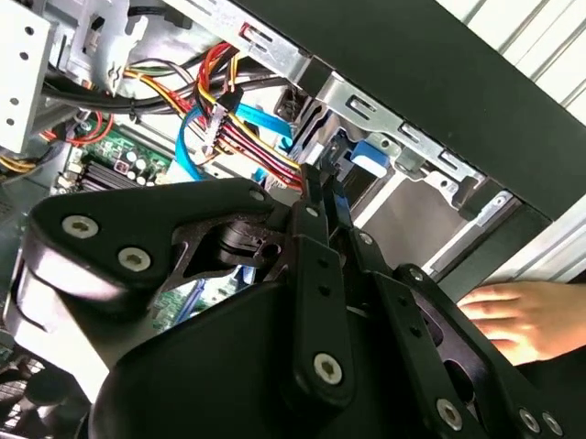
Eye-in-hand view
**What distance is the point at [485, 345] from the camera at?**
10.0 centimeters

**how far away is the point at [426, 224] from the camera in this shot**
22.9 centimeters

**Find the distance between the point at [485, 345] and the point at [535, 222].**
9.0 centimeters

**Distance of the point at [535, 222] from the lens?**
16.2 centimeters

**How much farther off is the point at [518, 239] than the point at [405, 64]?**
3.8 centimeters

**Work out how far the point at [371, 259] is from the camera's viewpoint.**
11.7 centimeters

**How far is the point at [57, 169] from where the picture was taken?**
32.9 centimeters

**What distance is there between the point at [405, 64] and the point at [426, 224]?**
12.5 centimeters

